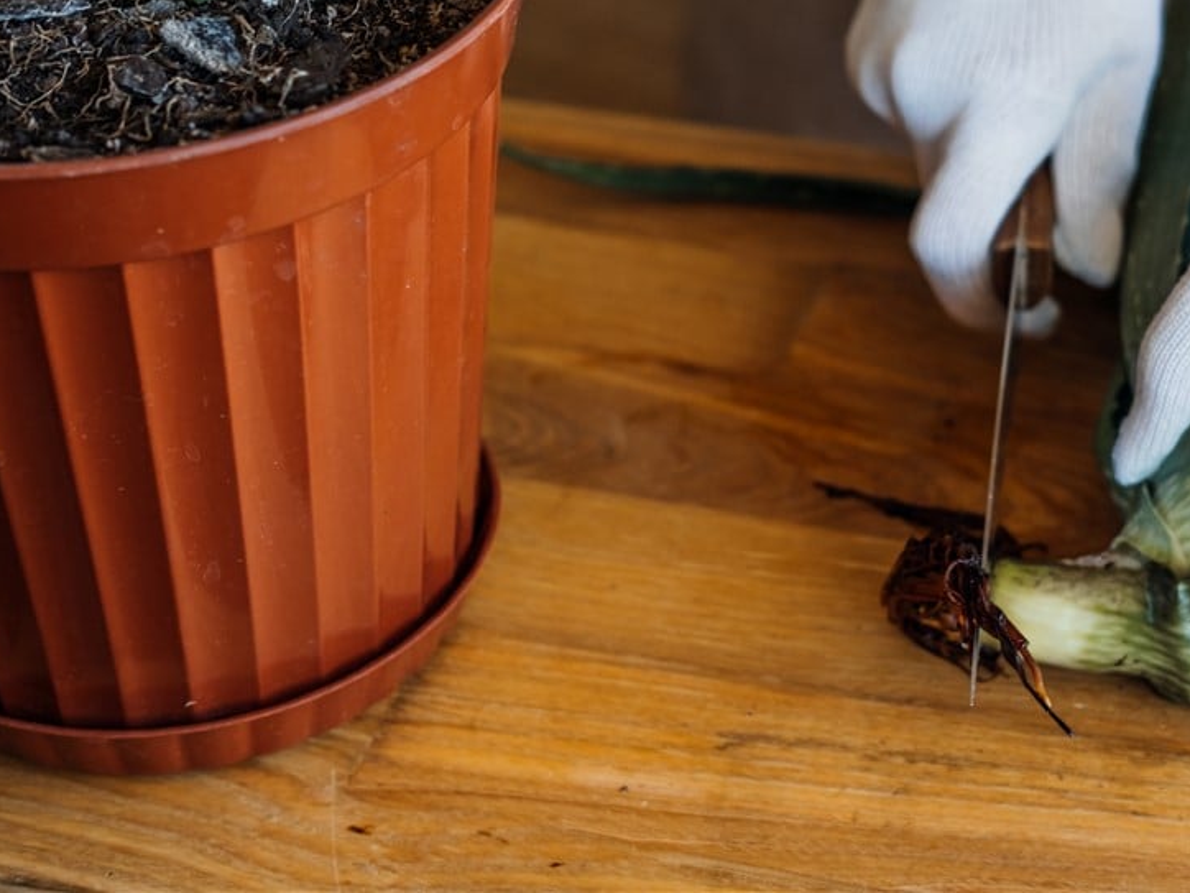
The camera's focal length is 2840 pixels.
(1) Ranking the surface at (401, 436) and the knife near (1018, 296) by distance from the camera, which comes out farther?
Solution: the knife near (1018, 296)
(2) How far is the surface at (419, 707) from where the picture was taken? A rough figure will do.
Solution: around 69 centimetres
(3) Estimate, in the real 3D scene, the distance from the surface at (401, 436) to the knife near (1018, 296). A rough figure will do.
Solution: around 19 centimetres
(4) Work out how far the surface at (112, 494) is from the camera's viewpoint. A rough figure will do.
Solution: around 62 centimetres
